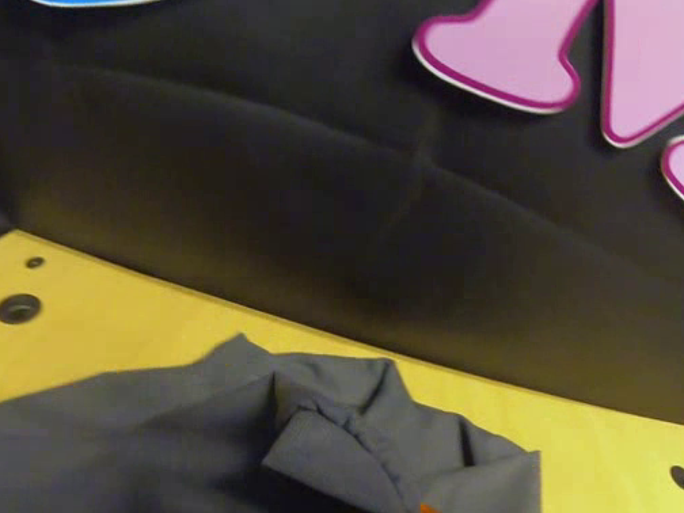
Of point (681, 396) and point (144, 42), the more distant from the viewpoint is point (681, 396).
Relative to the camera, point (276, 326) sits at a depth of 46.1 cm.
In the real scene, point (542, 11) and point (144, 42) are separated by 27.9 cm, point to point.
A string stretched from point (681, 396) to point (554, 460) would measure 24.6 cm.
Of point (554, 460) and point (542, 11), the camera is farther from point (554, 460).
distance from point (42, 201) to point (141, 133) is roughly 18.5 cm
